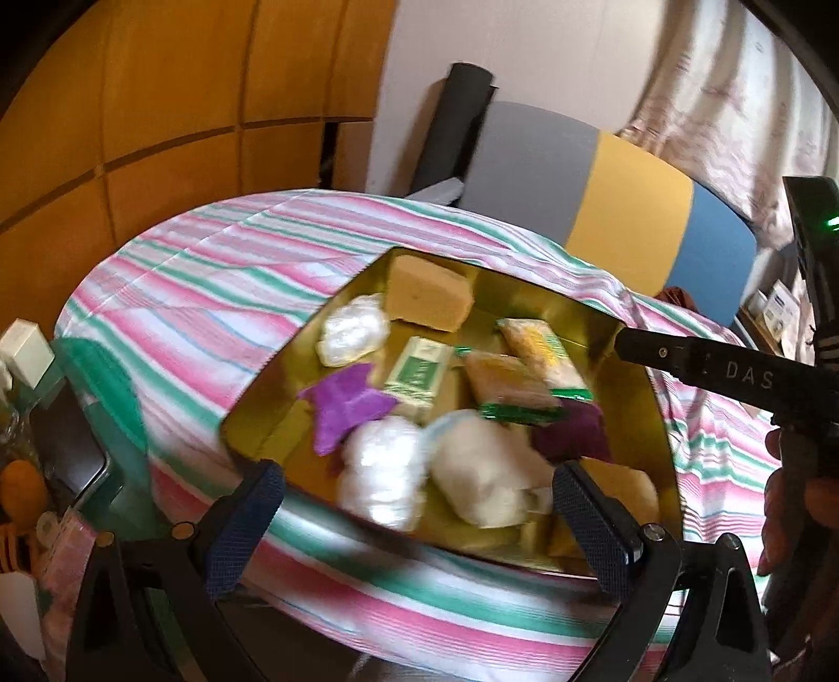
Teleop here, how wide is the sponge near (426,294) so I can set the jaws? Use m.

About 0.080 m

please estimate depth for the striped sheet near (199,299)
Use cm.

About 28.3 cm

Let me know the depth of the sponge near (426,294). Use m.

About 0.287 m

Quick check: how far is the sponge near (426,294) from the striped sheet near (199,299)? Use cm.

About 24.2 cm

